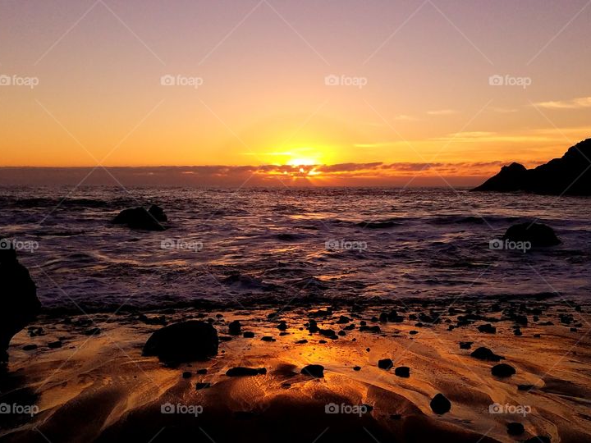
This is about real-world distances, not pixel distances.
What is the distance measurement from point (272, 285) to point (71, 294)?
520cm

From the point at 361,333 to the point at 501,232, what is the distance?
21.3m

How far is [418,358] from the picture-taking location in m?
6.64

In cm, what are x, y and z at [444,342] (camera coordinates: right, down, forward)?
(260, 211, 748)

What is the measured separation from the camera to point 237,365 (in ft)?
20.9

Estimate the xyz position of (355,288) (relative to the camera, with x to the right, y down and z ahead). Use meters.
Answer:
(1.77, 1.97, 12.87)

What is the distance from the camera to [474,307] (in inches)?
410

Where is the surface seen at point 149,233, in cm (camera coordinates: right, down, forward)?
(-849, 70, 2657)

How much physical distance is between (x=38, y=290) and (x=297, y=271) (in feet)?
24.4

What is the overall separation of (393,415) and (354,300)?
6.91 m

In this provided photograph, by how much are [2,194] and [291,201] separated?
41.6 metres

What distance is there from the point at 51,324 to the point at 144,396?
495 cm

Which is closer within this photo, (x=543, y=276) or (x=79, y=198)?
(x=543, y=276)

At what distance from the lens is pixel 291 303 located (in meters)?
11.3

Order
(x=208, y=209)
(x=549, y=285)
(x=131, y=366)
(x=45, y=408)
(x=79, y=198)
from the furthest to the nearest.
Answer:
1. (x=79, y=198)
2. (x=208, y=209)
3. (x=549, y=285)
4. (x=131, y=366)
5. (x=45, y=408)

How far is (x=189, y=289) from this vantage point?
12674 mm

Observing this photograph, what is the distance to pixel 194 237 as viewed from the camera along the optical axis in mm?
24589

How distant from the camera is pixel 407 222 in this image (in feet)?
105

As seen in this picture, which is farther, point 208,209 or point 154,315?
point 208,209

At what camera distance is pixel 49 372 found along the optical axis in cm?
633

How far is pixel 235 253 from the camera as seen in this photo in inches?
730

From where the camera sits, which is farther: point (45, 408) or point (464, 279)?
point (464, 279)

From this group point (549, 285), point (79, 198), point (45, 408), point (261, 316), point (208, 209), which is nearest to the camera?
point (45, 408)
